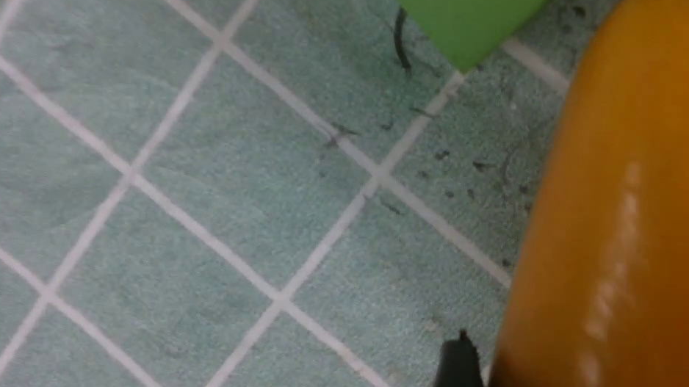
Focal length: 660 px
From where the picture was taken, the spot at 6,295 is about 180mm away.
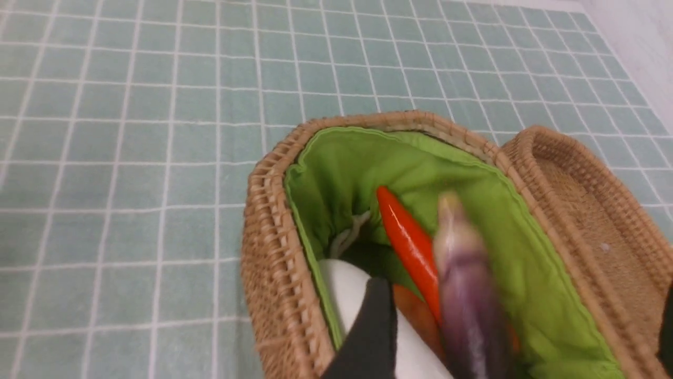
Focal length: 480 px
From where the picture was taken, the spot at 428,247 is about 315mm away.
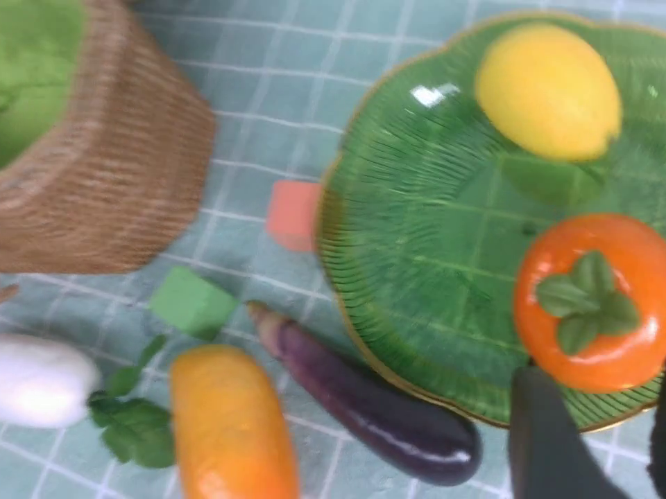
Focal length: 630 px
From where the picture was taken, the spot at 186,217 is about 454mm away.
